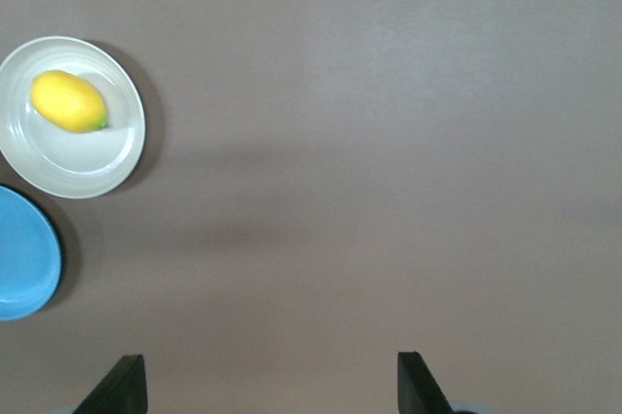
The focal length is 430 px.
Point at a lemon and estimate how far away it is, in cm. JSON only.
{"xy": [62, 96], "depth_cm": 48.5}
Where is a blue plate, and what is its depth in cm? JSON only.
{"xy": [1, 245], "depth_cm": 58.7}
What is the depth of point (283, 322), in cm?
59.7
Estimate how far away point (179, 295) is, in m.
0.600
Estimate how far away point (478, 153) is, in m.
0.531
